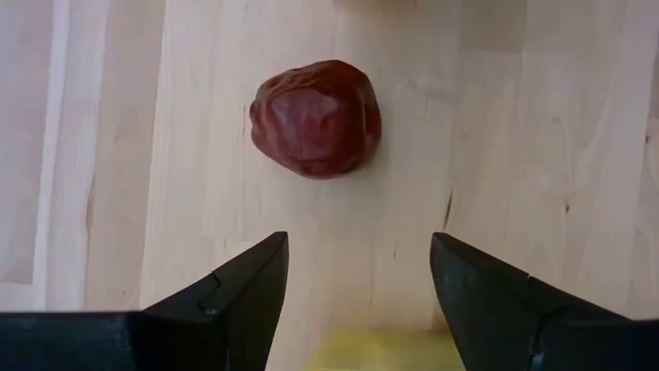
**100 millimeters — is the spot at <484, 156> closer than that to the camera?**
No.

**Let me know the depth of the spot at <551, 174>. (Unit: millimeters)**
248

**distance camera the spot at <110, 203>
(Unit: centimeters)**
27.2

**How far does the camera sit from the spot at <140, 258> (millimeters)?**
271

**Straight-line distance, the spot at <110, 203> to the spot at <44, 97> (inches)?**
4.1

